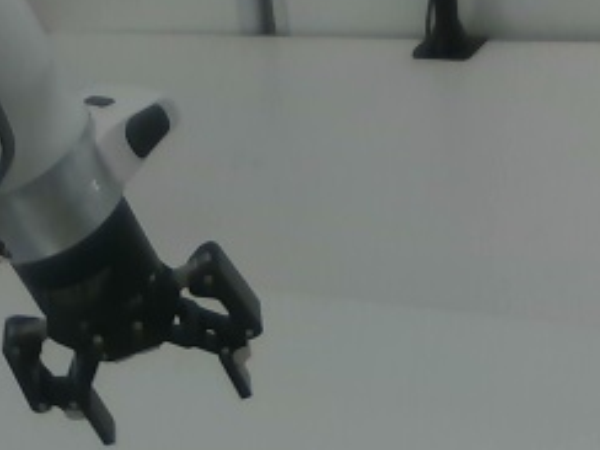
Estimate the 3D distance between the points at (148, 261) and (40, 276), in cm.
6.4
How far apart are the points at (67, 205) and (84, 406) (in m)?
0.173
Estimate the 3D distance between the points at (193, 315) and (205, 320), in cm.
1.5
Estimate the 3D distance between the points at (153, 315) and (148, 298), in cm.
1.2
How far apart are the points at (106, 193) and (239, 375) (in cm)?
16.2
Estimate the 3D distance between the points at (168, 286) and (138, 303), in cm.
2.0
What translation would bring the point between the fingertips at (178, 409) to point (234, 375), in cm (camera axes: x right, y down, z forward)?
3.3, -2.2, -3.3
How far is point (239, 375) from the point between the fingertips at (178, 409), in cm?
5.4
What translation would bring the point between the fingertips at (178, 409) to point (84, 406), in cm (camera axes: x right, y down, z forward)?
-5.8, -0.2, -1.7
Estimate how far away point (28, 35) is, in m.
0.743
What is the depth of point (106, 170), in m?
0.798
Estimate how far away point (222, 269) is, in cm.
85.9
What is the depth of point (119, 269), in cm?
82.3
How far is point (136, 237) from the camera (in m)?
0.832
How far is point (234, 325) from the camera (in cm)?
87.3
